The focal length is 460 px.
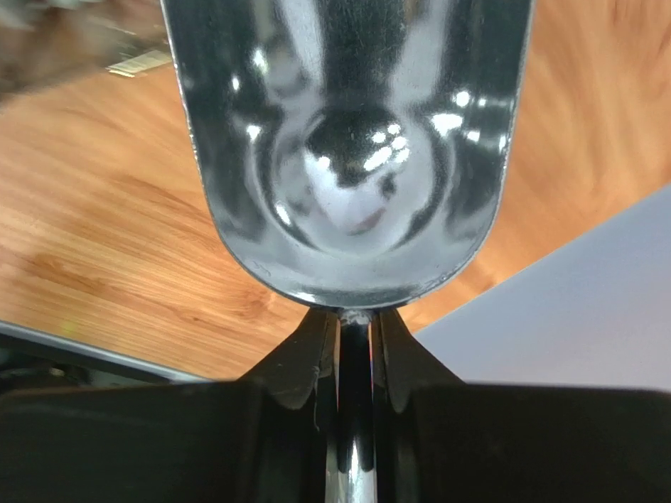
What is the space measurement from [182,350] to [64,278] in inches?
4.79

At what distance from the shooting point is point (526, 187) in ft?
1.074

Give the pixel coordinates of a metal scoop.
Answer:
(350, 136)

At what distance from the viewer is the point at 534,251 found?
1.280ft

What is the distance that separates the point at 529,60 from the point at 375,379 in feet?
0.784

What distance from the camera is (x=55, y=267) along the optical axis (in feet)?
1.002

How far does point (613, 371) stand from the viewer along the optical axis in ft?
1.228

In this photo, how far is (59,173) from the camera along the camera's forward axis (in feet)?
0.837

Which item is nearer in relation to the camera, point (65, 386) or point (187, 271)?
point (187, 271)

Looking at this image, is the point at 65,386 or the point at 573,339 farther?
the point at 573,339

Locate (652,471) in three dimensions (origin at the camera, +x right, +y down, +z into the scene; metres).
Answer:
(0.021, 0.015, 0.029)

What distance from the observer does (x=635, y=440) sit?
0.031 metres

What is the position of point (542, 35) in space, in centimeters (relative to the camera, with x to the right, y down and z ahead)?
(11.3, -11.7, 24.1)

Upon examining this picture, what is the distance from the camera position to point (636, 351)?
1.204 ft

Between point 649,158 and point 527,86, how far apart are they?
0.457 feet

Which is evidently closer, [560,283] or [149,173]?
[149,173]

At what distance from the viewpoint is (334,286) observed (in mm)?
103

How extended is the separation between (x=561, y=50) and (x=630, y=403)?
272 mm
